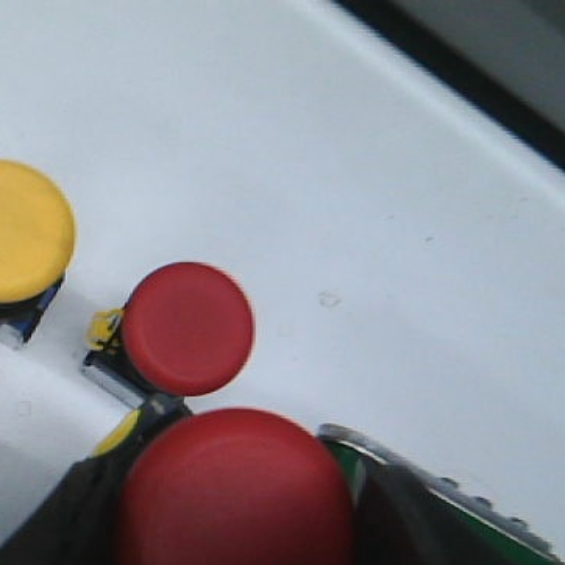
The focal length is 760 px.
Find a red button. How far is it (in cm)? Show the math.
Position in the image: (236, 508)
Edge pixels: (117, 540), (351, 540)
Span in pixels = 351 - 117 = 234 px
Real span ≈ 3.5 cm
Distance = focal length × real span / span in pixels = 760 × 3.5 / 234 = 11.4 cm
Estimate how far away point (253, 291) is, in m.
0.30
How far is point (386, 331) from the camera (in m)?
0.32
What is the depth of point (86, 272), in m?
0.28
